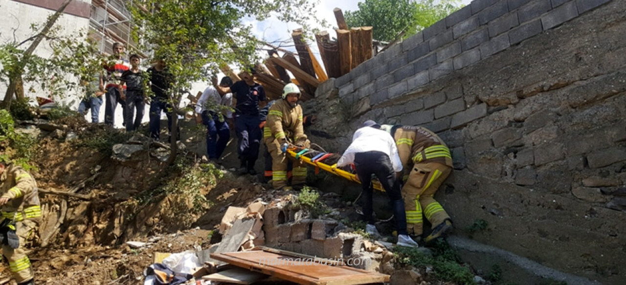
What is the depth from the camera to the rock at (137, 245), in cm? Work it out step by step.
Edges: (125, 243), (146, 244)
Physical size parallel to the image plane ~ 29.7 cm
Apparent size = sqrt((146 - 125)**2 + (244 - 243)**2) = 21 px
Focal length ~ 410 px
Depth = focal length * physical size / apparent size = 410 * 29.7 / 21 = 579.9 cm
